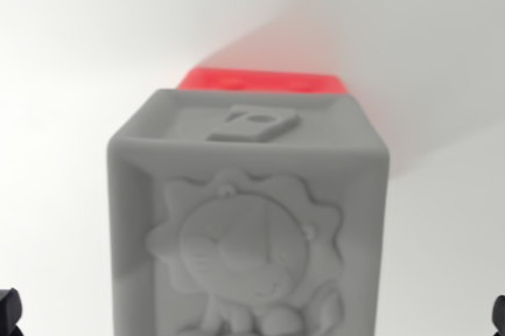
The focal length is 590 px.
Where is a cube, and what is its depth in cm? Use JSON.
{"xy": [249, 194], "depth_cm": 11.7}
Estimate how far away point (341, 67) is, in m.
0.216
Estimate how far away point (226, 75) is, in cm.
20.8
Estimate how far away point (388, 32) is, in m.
0.212
